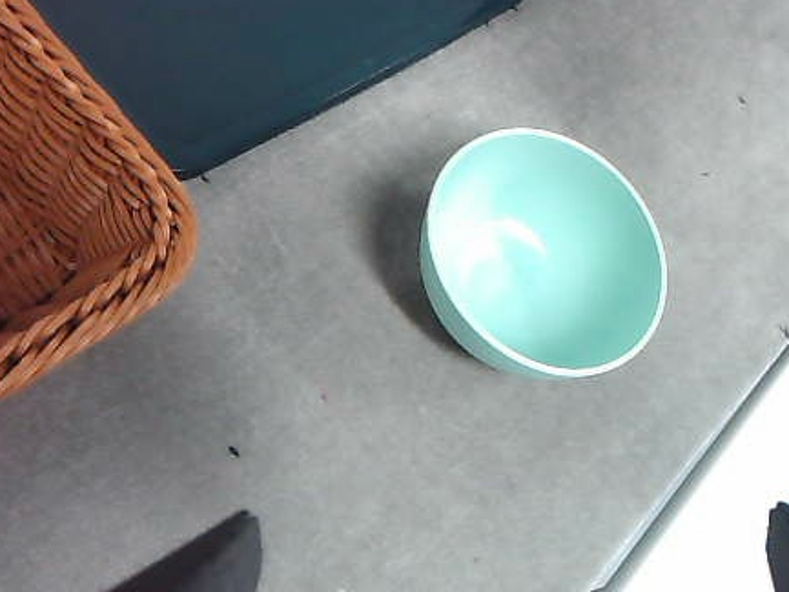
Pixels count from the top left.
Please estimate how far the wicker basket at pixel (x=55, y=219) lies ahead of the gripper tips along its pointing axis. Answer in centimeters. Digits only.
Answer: 20.7
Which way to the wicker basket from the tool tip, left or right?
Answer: left
